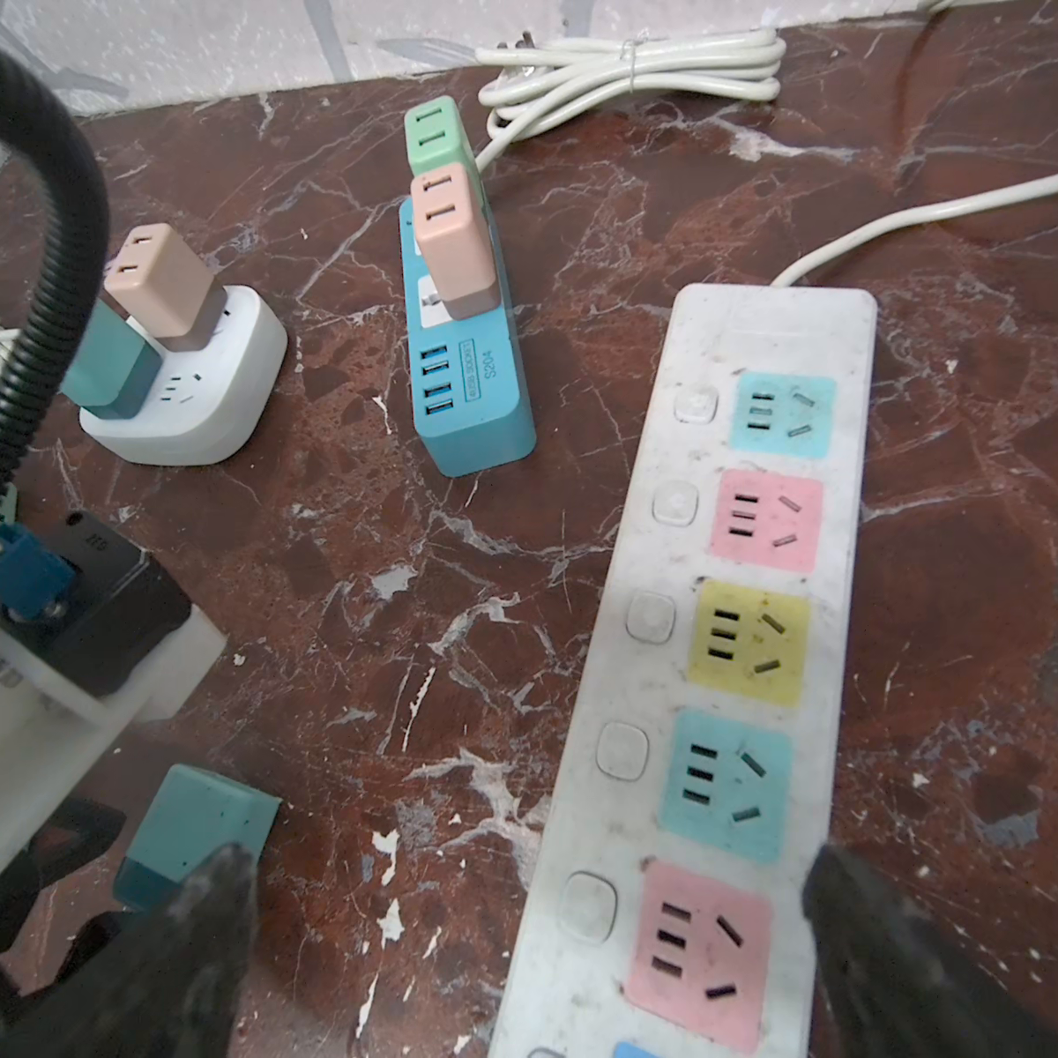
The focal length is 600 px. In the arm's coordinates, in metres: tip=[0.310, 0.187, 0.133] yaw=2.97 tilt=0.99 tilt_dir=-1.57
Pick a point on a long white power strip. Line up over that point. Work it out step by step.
Long white power strip: at (665, 949)
Spot straight below the gripper: (599, 875)
Offset right in the image ≈ 0.017 m
Offset up in the image ≈ -0.017 m
Image right, in the arm's axes = (cos(yaw), sin(yaw)) = (cos(2.97), sin(2.97)) = (-0.985, 0.171)
Image up, in the arm's axes = (-sin(yaw), cos(yaw)) = (-0.171, -0.985)
Move = offset right × image right + offset up × image up = 0.017 × (-0.985, 0.171) + (-0.017) × (-0.171, -0.985) = (-0.014, 0.020) m
Goal = tip + move = (0.310, 0.187) + (-0.014, 0.020) = (0.296, 0.207) m
Length of the move = √((-0.014)² + 0.020²) = 0.024 m
Lined up before the move (within 0.02 m)? 0.024 ≥ 0.02, so no
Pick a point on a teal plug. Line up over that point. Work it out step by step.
Teal plug: at (107, 383)
Spot straight below the gripper: (599, 875)
Offset right in the image ≈ -0.228 m
Offset up in the image ≈ 0.204 m
Image right, in the arm's axes = (cos(yaw), sin(yaw)) = (cos(2.97), sin(2.97)) = (-0.985, 0.171)
Image up, in the arm's axes = (-sin(yaw), cos(yaw)) = (-0.171, -0.985)
Move = offset right × image right + offset up × image up = -0.228 × (-0.985, 0.171) + 0.204 × (-0.171, -0.985) = (0.190, -0.240) m
Goal = tip + move = (0.310, 0.187) + (0.190, -0.240) = (0.500, -0.053) m
Length of the move = √(0.190² + (-0.240)²) = 0.306 m
Lined up before the move (within 0.02 m)? 0.306 ≥ 0.02, so no
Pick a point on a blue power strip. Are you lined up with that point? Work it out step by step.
Blue power strip: at (471, 406)
Spot straight below the gripper: (599, 875)
Offset right in the image ≈ -0.044 m
Offset up in the image ≈ 0.170 m
Image right, in the arm's axes = (cos(yaw), sin(yaw)) = (cos(2.97), sin(2.97)) = (-0.985, 0.171)
Image up, in the arm's axes = (-sin(yaw), cos(yaw)) = (-0.171, -0.985)
Move = offset right × image right + offset up × image up = -0.044 × (-0.985, 0.171) + 0.170 × (-0.171, -0.985) = (0.014, -0.175) m
Goal = tip + move = (0.310, 0.187) + (0.014, -0.175) = (0.324, 0.012) m
Length of the move = √(0.014² + (-0.175)²) = 0.176 m
Lined up (within 0.02 m)? 0.176 ≥ 0.02, so no
